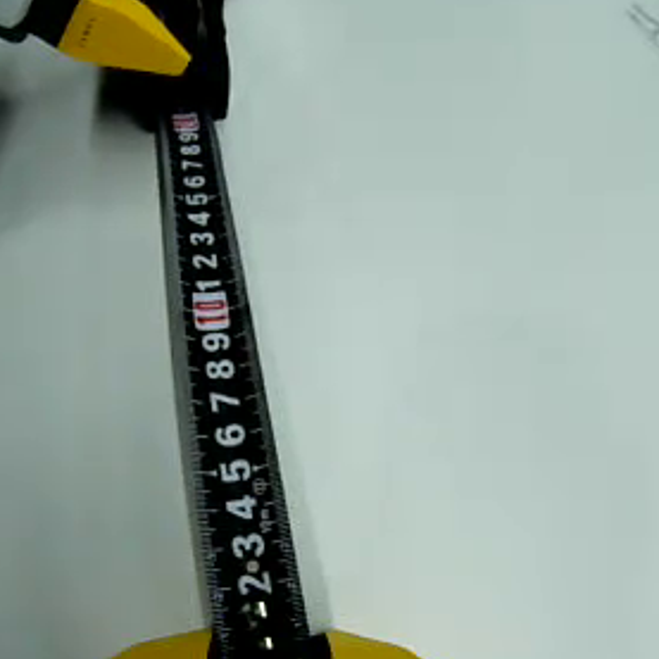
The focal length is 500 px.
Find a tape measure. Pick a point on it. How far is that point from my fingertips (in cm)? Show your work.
Where the fingertips would meet: at (283, 612), depth ≈ 12.5 cm
Tape measure: at (241, 515), depth ≈ 11.5 cm
Ahead = object depth - fingertip depth = 11.5 - 12.5 = -1.0 cm
Right of the fingertips ≈ -1.0 cm
Down from the fingertips ≈ -3.1 cm
Straight-line distance = √(ahead² + right² + down²) = √((-1.0)² + (-1.0)² + (-3.1)²) = 3.4 cm
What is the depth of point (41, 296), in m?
0.171
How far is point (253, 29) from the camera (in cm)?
23.0
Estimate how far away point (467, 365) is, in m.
0.150
